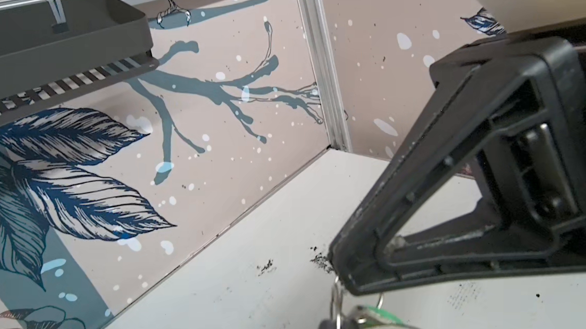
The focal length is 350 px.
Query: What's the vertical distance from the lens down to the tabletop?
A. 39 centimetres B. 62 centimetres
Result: A
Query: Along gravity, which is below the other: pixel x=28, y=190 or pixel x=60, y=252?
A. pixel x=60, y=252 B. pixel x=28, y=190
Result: A
